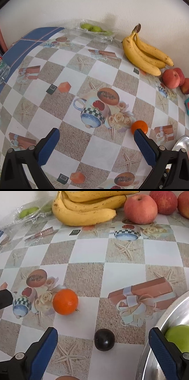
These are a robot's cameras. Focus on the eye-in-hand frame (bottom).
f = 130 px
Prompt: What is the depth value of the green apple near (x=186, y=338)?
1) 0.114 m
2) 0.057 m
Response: 1

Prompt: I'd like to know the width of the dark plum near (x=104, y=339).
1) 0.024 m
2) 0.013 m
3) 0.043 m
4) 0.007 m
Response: 1

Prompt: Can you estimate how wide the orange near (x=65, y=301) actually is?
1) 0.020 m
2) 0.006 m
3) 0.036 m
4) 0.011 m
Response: 3

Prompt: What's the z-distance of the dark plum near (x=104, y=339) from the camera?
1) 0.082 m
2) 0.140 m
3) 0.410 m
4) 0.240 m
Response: 2

